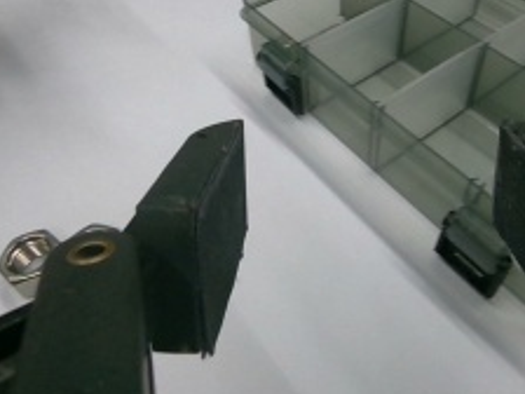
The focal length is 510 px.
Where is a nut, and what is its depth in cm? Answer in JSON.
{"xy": [26, 252], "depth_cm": 19.0}
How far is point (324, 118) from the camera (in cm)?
24.0
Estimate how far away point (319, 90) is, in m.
0.228
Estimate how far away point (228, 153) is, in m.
0.084
